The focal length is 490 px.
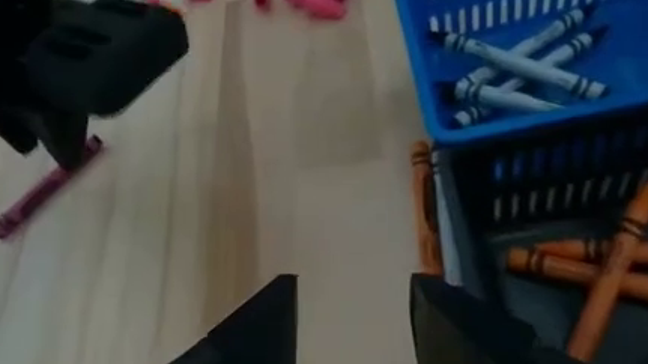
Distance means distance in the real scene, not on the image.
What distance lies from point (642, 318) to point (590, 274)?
0.078 feet

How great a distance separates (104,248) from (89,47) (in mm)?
126

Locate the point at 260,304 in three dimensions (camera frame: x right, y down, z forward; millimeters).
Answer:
(-11, 22, 85)

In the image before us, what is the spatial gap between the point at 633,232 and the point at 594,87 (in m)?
0.07

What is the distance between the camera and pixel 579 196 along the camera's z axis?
191 millimetres

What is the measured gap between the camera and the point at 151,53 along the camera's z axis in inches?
7.04

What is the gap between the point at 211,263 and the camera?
0.23 meters

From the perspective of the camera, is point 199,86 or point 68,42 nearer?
point 68,42

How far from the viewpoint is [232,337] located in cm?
7.1

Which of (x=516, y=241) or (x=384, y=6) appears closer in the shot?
(x=516, y=241)

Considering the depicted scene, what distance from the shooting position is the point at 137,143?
291 mm

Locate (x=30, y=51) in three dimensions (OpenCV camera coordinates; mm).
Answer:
(-104, -46, 173)

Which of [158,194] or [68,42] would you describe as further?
[158,194]

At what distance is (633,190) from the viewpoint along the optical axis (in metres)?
0.19

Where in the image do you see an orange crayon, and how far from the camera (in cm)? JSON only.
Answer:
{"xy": [426, 211], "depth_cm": 21.2}

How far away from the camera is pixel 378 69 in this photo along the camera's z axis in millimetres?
274

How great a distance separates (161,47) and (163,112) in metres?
0.12

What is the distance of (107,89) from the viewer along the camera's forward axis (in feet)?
0.54
